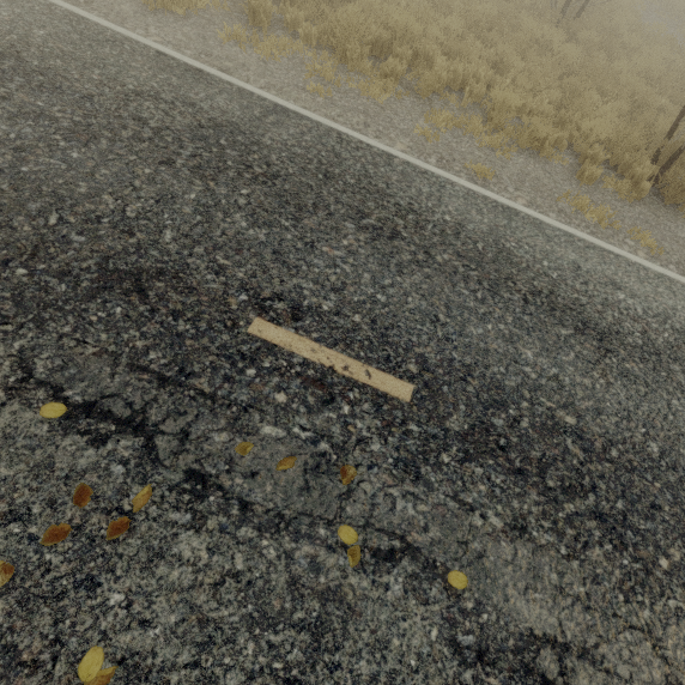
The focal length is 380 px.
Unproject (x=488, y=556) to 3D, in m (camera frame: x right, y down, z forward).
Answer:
(1.06, 1.55, 2.71)

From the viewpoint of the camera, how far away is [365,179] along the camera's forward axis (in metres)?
4.88

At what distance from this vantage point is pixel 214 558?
2.39 metres

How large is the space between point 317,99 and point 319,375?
4933 millimetres

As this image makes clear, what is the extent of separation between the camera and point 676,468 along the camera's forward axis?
3.44 meters

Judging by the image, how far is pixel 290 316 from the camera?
345cm

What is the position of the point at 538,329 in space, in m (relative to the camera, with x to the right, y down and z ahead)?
(2.09, -0.13, 4.04)

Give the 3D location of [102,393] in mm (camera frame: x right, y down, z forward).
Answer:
(-1709, 367, 2775)

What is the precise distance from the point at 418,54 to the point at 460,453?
7719mm

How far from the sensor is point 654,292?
4952 mm

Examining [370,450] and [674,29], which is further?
[674,29]

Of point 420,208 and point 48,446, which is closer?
point 48,446

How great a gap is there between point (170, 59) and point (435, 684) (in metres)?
7.37

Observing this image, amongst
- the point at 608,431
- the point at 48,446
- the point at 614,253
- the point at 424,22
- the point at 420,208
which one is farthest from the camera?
the point at 424,22

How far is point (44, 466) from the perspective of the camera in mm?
2476

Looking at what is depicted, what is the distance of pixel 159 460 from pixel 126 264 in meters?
1.77

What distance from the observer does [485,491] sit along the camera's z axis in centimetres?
295

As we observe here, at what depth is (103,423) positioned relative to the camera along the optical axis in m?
2.67

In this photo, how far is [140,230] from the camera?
361 centimetres

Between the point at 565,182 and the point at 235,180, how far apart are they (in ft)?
17.8

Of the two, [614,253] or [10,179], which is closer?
[10,179]

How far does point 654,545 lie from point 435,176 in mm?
4746

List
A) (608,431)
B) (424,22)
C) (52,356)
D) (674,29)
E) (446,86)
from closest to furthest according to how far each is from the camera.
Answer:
(52,356)
(608,431)
(446,86)
(424,22)
(674,29)
